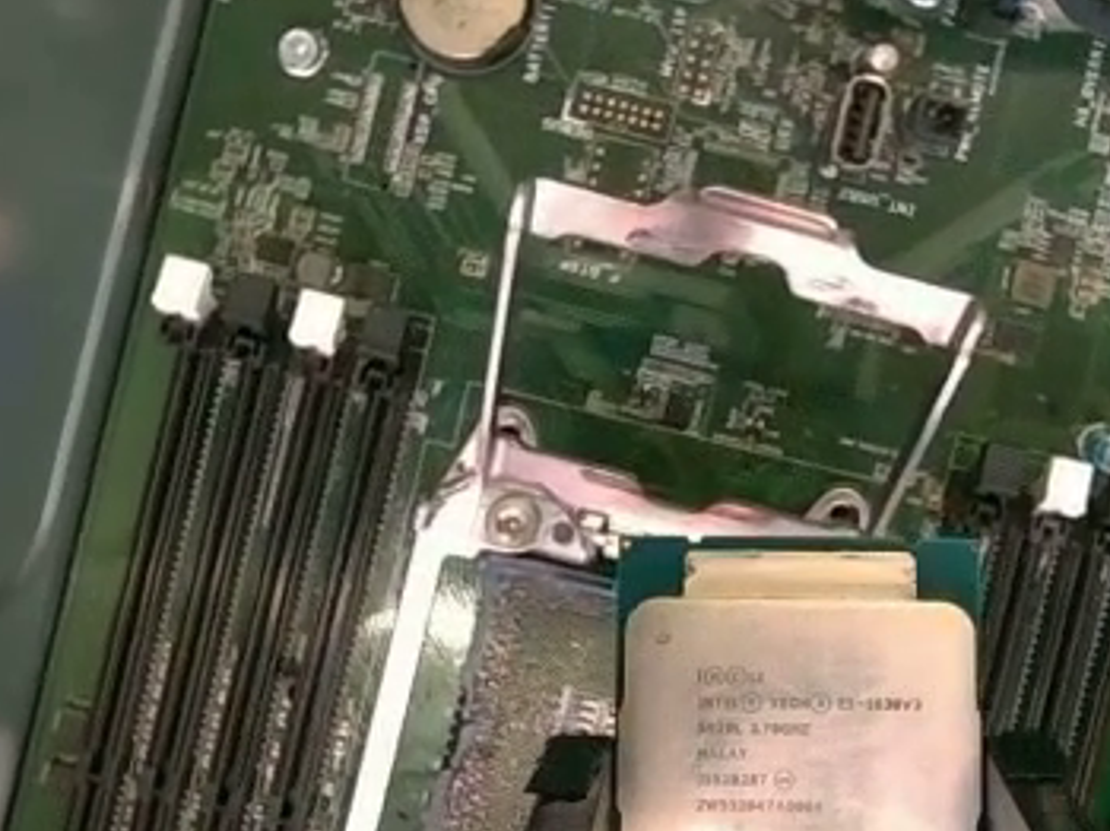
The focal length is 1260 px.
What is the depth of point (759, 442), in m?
0.205
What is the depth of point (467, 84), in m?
0.203
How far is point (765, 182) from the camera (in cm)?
20.5
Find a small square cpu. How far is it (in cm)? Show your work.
Pixel: (797, 677)
Edges: (616, 761), (978, 761)
Size in the image = 978 - 616 = 362 px
Actual size ≈ 4.3 cm
Depth = focal length * actual size / size in the image = 1260 * 4.3 / 362 = 15.0 cm
